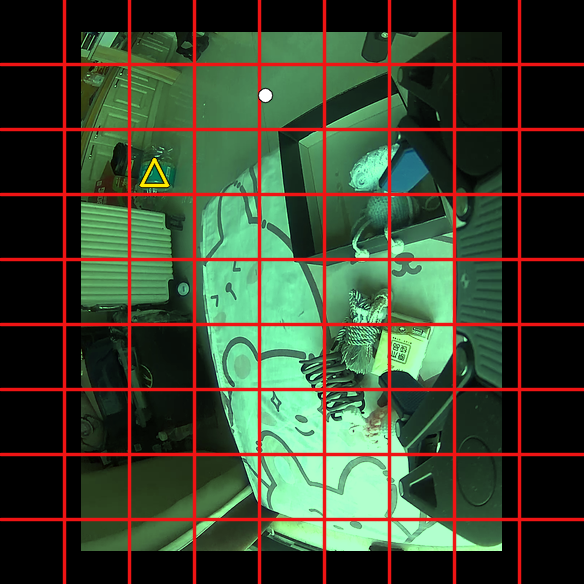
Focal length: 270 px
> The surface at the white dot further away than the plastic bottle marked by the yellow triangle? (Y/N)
N
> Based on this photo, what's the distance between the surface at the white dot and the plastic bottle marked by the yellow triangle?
Estimated: 22.5 inches.
